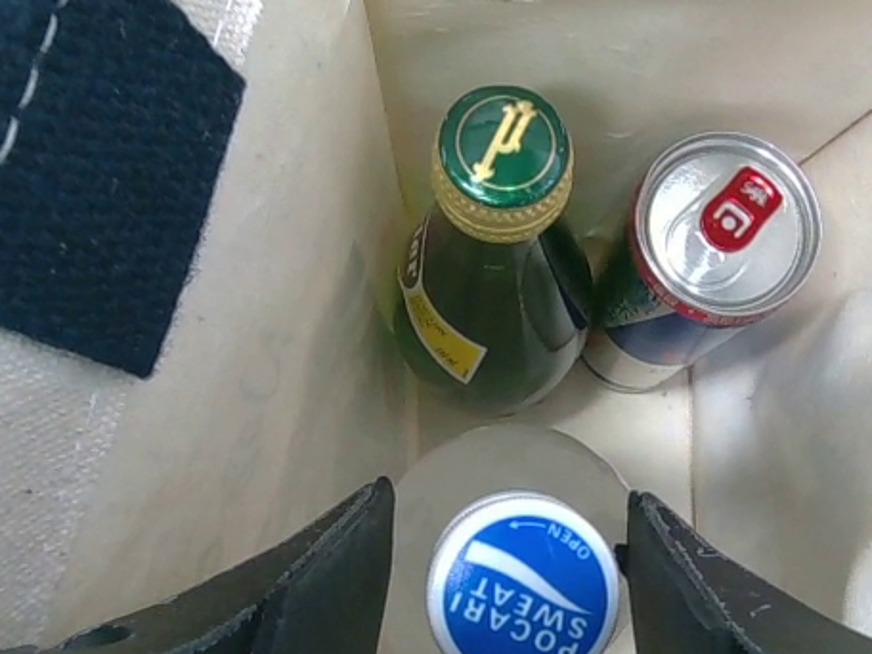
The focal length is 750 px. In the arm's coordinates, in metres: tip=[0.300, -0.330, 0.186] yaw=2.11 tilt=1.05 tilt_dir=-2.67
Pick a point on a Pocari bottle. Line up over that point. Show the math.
Pocari bottle: pixel (509, 588)
Spot straight below the gripper: (508, 504)
Error right in the picture ≈ -0.002 m
Error up in the picture ≈ -0.014 m
Picture right, in the arm's axes = (cos(yaw), sin(yaw)) = (cos(2.11), sin(2.11)) = (-0.513, 0.858)
Picture up, in the arm's axes = (-sin(yaw), cos(yaw)) = (-0.858, -0.513)
Move = error right × picture right + error up × picture up = -0.002 × (-0.513, 0.858) + (-0.014) × (-0.858, -0.513) = (0.013, 0.005) m
Target = tip + move = (0.300, -0.330) + (0.013, 0.005) = (0.313, -0.325) m
Distance to move = √(0.013² + 0.005²) = 0.014 m
Lined up before moving (within 0.02 m)? 0.014 < 0.02, so yes
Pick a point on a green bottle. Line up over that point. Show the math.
Green bottle: pixel (496, 276)
Spot straight below the gripper: (508, 504)
Error right in the picture ≈ -0.002 m
Error up in the picture ≈ 0.056 m
Picture right, in the arm's axes = (cos(yaw), sin(yaw)) = (cos(2.11), sin(2.11)) = (-0.513, 0.858)
Picture up, in the arm's axes = (-sin(yaw), cos(yaw)) = (-0.858, -0.513)
Move = error right × picture right + error up × picture up = -0.002 × (-0.513, 0.858) + 0.056 × (-0.858, -0.513) = (-0.047, -0.030) m
Target = tip + move = (0.300, -0.330) + (-0.047, -0.030) = (0.253, -0.360) m
Distance to move = √((-0.047)² + (-0.030)²) = 0.056 m
Lined up before moving (within 0.02 m)? 0.056 ≥ 0.02, so no
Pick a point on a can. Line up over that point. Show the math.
Can: pixel (718, 249)
Spot straight below the gripper: (508, 504)
Error right in the picture ≈ 0.057 m
Error up in the picture ≈ 0.070 m
Picture right, in the arm's axes = (cos(yaw), sin(yaw)) = (cos(2.11), sin(2.11)) = (-0.513, 0.858)
Picture up, in the arm's axes = (-sin(yaw), cos(yaw)) = (-0.858, -0.513)
Move = error right × picture right + error up × picture up = 0.057 × (-0.513, 0.858) + 0.070 × (-0.858, -0.513) = (-0.089, 0.013) m
Target = tip + move = (0.300, -0.330) + (-0.089, 0.013) = (0.211, -0.317) m
Distance to move = √((-0.089)² + 0.013²) = 0.090 m
Lined up before moving (within 0.02 m)? 0.090 ≥ 0.02, so no
